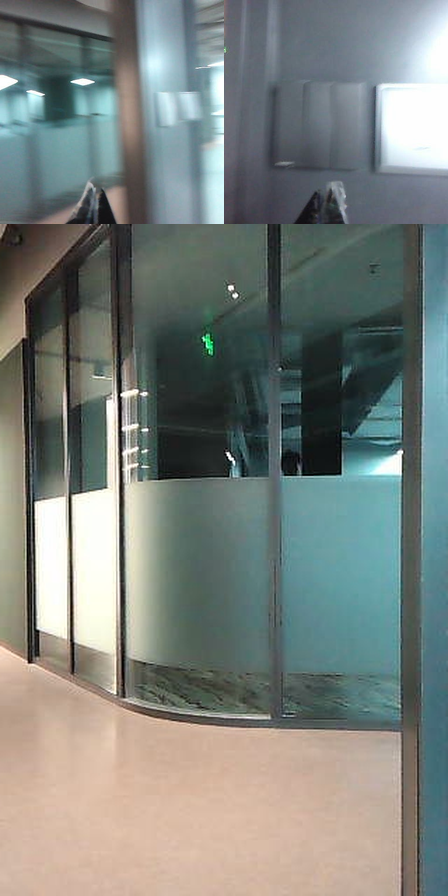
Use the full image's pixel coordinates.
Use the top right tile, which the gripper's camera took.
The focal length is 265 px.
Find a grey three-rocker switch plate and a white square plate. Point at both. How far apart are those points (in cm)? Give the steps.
Grey three-rocker switch plate: at (319, 125), depth ≈ 31.2 cm
White square plate: at (424, 129), depth ≈ 31.0 cm
Offset in the image plane ≈ 12.3 cm
Depth offset = 31.2 − 31.0 = 0.2 cm
Straight-line distance = √(offset in the image plane² + depth offset²) = √(12.3² + 0.2²) = 12.3 cm
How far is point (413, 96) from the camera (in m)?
0.314
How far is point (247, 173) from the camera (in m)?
0.314
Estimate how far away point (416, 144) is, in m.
0.309
